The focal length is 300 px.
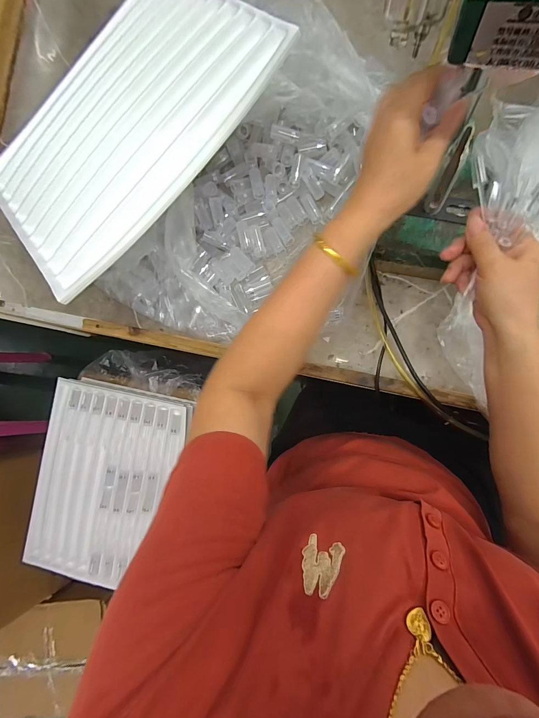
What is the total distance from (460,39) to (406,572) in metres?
0.332

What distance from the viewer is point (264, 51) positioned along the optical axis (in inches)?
13.86

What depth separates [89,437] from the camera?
0.668 meters

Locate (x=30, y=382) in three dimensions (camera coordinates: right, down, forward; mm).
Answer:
(-1110, 123, 1534)

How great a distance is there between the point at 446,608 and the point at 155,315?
1.617 feet

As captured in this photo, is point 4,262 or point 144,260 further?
point 4,262

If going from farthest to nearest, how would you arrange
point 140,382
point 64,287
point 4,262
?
point 140,382 → point 4,262 → point 64,287

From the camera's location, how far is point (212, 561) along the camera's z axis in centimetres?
17.9

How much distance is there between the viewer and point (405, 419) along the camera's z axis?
22.56 inches

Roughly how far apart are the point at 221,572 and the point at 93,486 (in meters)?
0.600

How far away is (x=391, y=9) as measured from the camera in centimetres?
24.4

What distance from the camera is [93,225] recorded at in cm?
40.1

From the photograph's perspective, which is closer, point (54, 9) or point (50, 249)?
point (50, 249)

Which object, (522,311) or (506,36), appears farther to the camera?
(522,311)

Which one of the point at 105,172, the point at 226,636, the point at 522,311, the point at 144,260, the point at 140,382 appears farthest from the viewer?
the point at 140,382

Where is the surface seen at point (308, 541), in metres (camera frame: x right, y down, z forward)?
(0.030, 0.138, 0.218)

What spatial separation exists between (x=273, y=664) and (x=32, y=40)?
937 millimetres

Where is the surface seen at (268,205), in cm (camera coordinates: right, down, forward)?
(0.2, -21.8, 45.5)

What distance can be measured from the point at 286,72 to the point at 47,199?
0.357 m

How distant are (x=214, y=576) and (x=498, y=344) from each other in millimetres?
310

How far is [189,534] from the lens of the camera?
7.70 inches

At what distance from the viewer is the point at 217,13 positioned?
0.390 m

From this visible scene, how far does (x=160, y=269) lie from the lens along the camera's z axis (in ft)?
1.598
